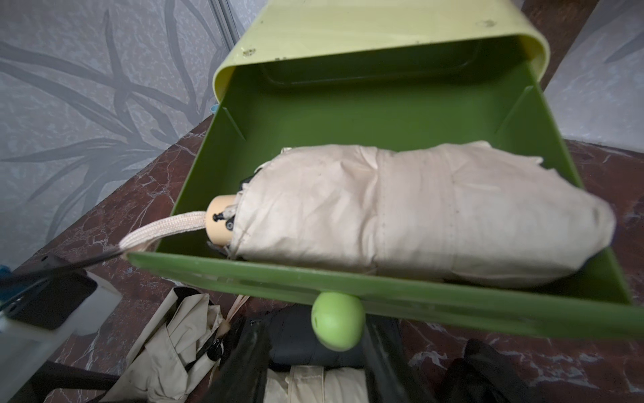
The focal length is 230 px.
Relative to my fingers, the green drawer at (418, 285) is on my right.
